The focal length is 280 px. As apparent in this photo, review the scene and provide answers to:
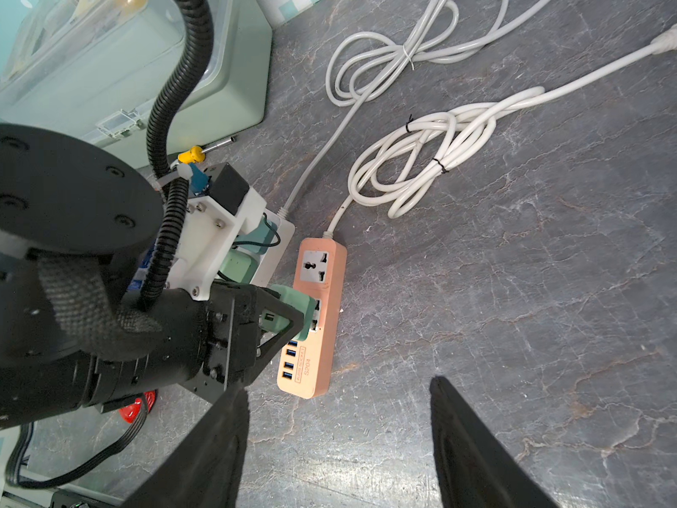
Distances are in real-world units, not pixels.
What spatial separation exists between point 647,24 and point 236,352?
443 millimetres

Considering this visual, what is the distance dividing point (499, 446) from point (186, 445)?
0.249 feet

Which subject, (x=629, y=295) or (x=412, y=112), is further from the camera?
(x=412, y=112)

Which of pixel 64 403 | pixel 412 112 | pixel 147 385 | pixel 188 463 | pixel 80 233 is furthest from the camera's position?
pixel 412 112

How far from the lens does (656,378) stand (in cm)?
21.2

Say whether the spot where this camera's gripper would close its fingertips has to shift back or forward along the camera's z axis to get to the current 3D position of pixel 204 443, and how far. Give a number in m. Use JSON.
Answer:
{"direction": "back", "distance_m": 0.026}

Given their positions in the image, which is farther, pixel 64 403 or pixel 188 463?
pixel 64 403

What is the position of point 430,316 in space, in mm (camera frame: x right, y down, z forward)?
(93, 58, 288)

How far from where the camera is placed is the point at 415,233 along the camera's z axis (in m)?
0.313

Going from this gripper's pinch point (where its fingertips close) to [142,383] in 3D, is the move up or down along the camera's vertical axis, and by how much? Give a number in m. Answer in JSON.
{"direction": "down", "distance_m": 0.021}

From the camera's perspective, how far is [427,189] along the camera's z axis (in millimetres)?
299

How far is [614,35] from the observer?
0.889 feet

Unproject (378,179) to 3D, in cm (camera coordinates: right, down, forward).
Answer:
(4.9, -8.6, 34.5)

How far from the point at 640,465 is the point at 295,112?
503mm

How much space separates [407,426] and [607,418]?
0.499 ft

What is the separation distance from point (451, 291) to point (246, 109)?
0.388 m

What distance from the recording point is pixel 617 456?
21.2cm

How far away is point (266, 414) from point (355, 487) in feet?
0.403

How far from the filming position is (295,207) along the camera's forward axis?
39.6 centimetres

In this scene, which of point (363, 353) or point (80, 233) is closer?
point (80, 233)

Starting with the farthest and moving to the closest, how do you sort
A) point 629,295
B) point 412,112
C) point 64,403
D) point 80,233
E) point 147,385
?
point 412,112
point 629,295
point 147,385
point 64,403
point 80,233

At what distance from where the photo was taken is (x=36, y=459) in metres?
0.540

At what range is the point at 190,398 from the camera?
0.400m

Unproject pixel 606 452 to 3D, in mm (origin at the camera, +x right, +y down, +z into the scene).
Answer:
(197, 136, 215)

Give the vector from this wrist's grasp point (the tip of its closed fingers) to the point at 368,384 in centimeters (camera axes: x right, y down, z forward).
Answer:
(3.2, 7.8, 20.2)

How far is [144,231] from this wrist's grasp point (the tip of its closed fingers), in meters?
0.096

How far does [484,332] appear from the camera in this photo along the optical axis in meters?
0.265
